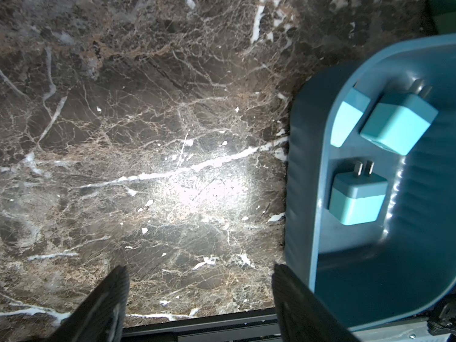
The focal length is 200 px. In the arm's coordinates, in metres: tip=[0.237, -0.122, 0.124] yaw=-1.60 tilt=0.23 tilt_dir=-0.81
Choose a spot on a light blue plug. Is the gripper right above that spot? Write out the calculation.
Light blue plug: pixel (359, 191)
Where the gripper would land: (180, 178)
Offset right in the picture ~ 0.168 m
Offset up in the picture ~ -0.012 m
Picture right, in the arm's axes = (cos(yaw), sin(yaw)) = (cos(-1.60), sin(-1.60)) = (-0.029, -1.000)
Picture up, in the arm's axes = (-sin(yaw), cos(yaw)) = (1.000, -0.029)
Move = offset right * picture right + offset up * picture up = 0.168 * (-0.029, -1.000) + (-0.012) * (1.000, -0.029) = (-0.017, -0.168) m
Goal = tip + move = (0.237, -0.122) + (-0.017, -0.168) = (0.220, -0.290) m
Length of the move = sqrt((-0.017)**2 + (-0.168)**2) = 0.169 m
Lined up (within 0.02 m)? 0.169 >= 0.02, so no
